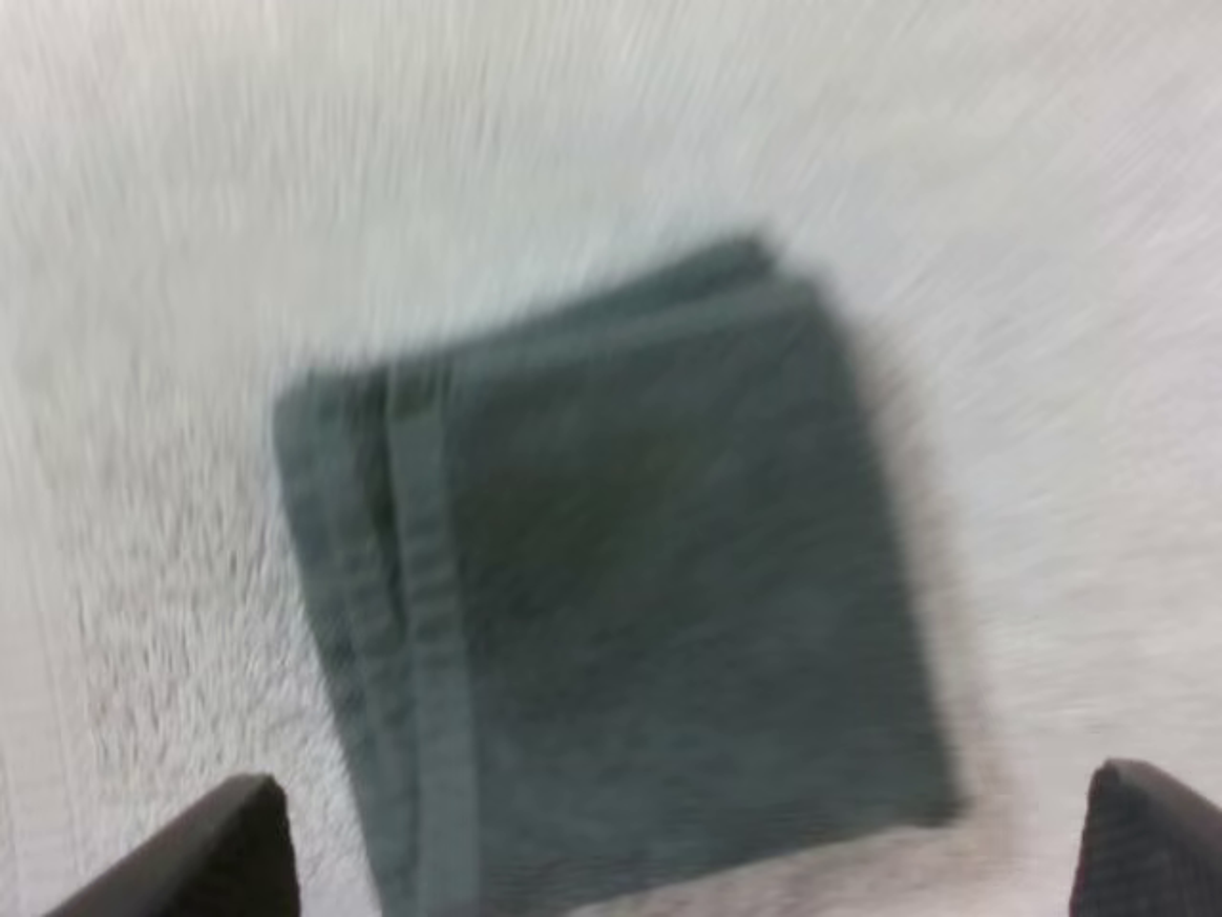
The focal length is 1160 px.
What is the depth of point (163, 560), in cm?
31.0
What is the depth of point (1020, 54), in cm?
29.9
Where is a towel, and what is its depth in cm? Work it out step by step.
Pixel: (600, 562)
Edge pixels: (321, 660), (890, 517)
Span in pixels = √((890 − 321)² + (660 − 517)²) = 587 px
Real span ≈ 15.1 cm
Depth = focal length × real span ÷ span in pixels = 1160 × 15.1 ÷ 587 = 29.8 cm
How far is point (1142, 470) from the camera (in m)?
0.307
